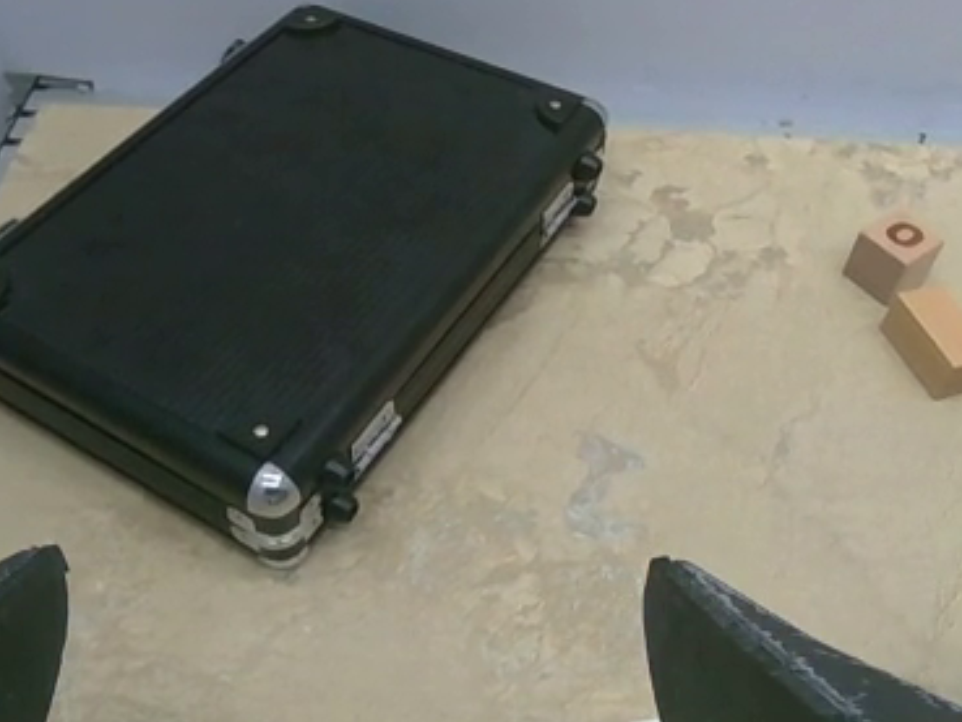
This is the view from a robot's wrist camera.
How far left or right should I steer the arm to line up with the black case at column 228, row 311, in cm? 6.9 centimetres left
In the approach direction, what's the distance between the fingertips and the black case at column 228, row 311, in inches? around 9.7 inches
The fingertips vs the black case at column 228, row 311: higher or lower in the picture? lower
